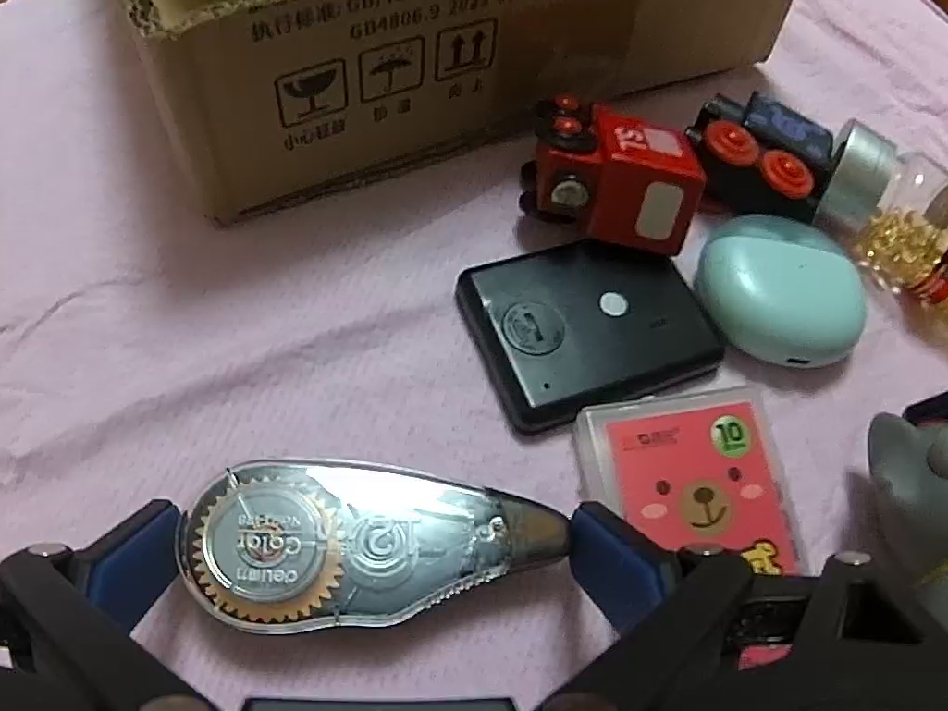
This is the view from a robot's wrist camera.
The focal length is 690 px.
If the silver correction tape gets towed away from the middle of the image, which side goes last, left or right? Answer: right
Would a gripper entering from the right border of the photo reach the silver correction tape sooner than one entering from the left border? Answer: no
